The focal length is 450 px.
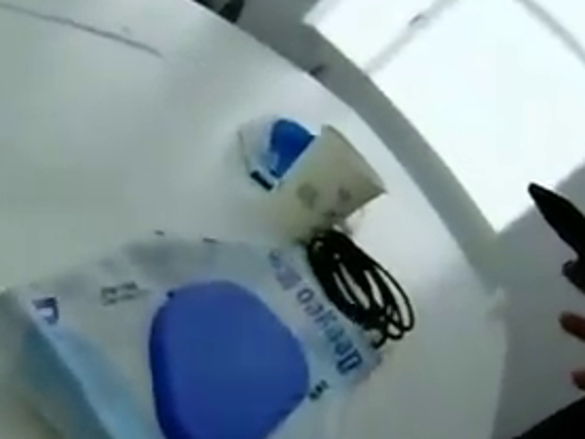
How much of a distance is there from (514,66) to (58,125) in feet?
8.165

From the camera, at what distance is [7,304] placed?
10.7cm

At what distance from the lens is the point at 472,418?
39.9cm

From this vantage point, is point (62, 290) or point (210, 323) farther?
point (210, 323)

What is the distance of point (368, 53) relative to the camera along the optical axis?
100.71 inches

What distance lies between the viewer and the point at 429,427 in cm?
31.3

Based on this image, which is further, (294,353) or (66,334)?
(294,353)

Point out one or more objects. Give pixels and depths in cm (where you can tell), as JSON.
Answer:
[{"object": "thin white strip", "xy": [28, 9], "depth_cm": 30.7}, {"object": "clear plastic packet", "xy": [182, 389]}, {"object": "paper cup", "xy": [330, 184], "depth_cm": 35.5}, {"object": "blue pouch", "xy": [277, 146], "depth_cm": 43.1}, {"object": "coiled black cable", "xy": [362, 288]}]

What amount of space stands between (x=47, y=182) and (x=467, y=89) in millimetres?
2466

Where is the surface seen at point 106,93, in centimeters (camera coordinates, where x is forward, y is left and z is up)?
(28.5, 12.1, 9.2)

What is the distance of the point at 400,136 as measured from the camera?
245.9 centimetres

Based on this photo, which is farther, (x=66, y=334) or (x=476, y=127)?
(x=476, y=127)

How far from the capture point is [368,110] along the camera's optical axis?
2.555 meters

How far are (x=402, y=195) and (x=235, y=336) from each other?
651 mm

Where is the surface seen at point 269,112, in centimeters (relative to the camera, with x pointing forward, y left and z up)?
(50.5, 2.2, 12.2)

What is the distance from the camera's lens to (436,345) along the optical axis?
1.417 ft

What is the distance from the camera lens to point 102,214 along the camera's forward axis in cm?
20.0

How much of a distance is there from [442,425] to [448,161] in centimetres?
219.2
